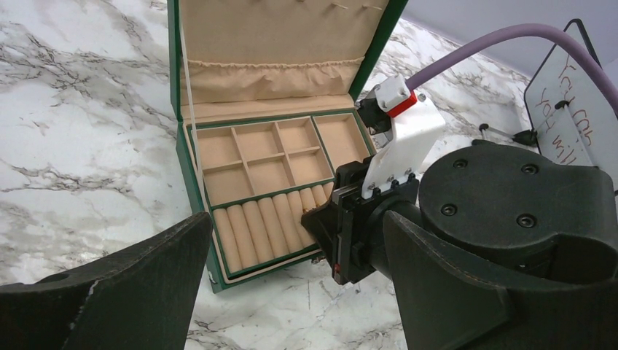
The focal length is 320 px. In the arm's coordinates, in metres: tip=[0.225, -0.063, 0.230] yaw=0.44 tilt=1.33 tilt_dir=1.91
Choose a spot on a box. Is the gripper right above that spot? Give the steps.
Box: pixel (193, 189)
Where the gripper would land: (232, 271)
Gap right in the picture ≈ -0.045 m
Gap up in the picture ≈ 0.076 m
Picture right, in the arm's axes = (cos(yaw), sin(yaw)) = (cos(0.44), sin(0.44)) = (0.905, 0.426)
Picture up, in the arm's axes = (-sin(yaw), cos(yaw)) = (-0.426, 0.905)
Move = gap right × picture right + gap up × picture up = -0.045 × (0.905, 0.426) + 0.076 × (-0.426, 0.905) = (-0.073, 0.050) m
Goal = tip + move = (0.225, -0.063) + (-0.073, 0.050) = (0.152, -0.013) m
Length of the move = √((-0.073)² + 0.050²) = 0.088 m
Lined up (within 0.02 m)? 0.088 ≥ 0.02, so no
